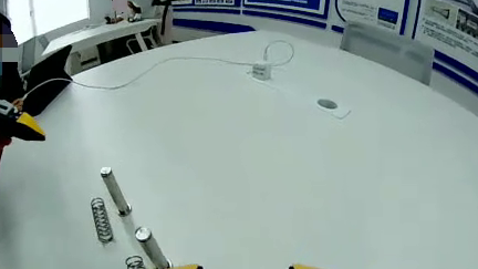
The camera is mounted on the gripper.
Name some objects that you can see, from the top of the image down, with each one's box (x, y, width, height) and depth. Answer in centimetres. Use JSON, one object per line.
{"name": "white desk", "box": [42, 19, 116, 37], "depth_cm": 143.8}
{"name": "gray mesh chair", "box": [341, 23, 93, 62], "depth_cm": 75.1}
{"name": "gray mesh chair", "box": [142, 25, 17, 24], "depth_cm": 207.0}
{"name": "white power adapter", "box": [251, 63, 20, 18], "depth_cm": 48.5}
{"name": "metal pin", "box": [101, 167, 31, 49], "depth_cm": 17.9}
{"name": "metal spring", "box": [91, 197, 23, 47], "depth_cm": 19.1}

